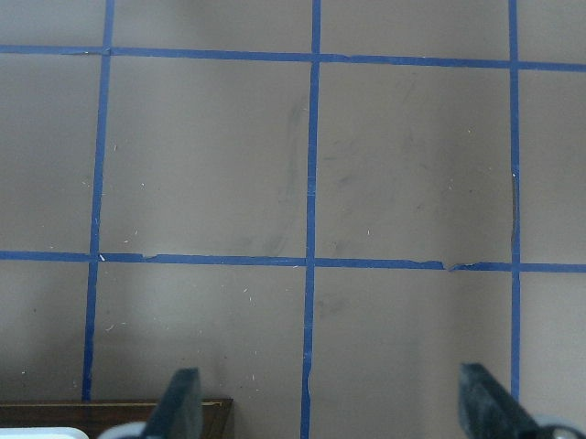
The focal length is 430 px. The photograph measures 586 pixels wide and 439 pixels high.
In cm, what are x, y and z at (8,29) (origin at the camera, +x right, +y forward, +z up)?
(-32.9, 48.7, 22.1)

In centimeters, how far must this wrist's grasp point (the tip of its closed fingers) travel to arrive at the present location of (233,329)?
33.3

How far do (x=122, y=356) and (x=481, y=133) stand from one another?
482mm

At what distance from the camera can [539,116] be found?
49.9 centimetres

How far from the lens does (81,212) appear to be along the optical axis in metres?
0.48

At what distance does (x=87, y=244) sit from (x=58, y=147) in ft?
0.38

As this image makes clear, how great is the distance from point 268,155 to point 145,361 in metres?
0.27

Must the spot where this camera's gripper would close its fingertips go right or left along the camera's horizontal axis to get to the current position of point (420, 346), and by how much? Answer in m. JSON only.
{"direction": "right", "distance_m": 0.132}

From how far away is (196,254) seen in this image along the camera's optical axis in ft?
1.58

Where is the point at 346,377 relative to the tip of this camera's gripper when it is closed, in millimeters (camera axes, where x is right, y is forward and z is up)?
(47, 318, -118)

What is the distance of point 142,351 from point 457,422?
1.193ft

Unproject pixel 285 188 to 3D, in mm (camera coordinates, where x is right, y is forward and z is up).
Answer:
(-10, 487, 37)

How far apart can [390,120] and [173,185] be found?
10.27 inches

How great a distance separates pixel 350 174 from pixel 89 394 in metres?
0.38

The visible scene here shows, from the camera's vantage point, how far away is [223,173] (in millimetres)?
486

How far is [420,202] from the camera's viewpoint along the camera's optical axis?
49.1cm

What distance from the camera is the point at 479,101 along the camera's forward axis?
498mm

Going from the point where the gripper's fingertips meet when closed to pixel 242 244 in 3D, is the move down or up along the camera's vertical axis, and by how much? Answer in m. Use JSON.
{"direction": "up", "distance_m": 0.031}

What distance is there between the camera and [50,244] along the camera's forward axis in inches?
18.77

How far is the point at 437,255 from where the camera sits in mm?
488

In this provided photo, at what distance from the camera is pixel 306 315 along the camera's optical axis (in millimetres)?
481

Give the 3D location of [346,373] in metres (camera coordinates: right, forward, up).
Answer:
(0.059, 0.479, -0.172)
